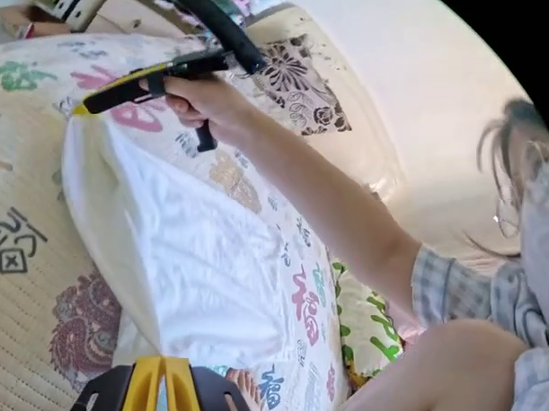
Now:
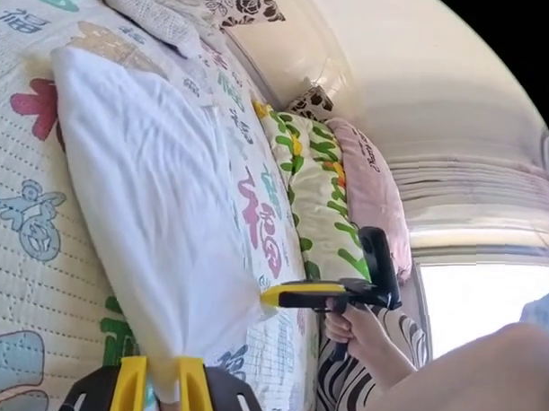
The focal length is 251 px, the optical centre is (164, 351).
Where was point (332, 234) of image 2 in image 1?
[368, 324]
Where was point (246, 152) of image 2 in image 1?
[304, 253]
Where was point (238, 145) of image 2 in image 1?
[298, 248]
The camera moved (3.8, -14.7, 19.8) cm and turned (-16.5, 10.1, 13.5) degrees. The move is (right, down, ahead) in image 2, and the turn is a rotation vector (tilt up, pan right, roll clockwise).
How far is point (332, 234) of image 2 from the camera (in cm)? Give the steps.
Match in image 1: (368, 324)
Lens distortion: too large to triangulate
Estimated depth ≈ 78.3 cm
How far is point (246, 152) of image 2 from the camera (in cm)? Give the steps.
Match in image 1: (304, 253)
Lens distortion: too large to triangulate
Estimated depth ≈ 49.7 cm
